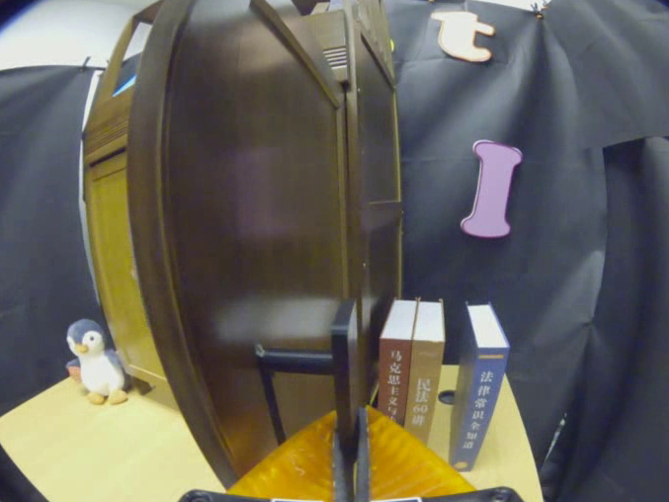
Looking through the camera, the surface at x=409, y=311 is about 0.44 meters away.
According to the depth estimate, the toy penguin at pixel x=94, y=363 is 0.54 meters from the camera.
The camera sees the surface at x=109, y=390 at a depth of 0.55 meters.
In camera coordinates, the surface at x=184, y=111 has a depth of 0.08 meters.
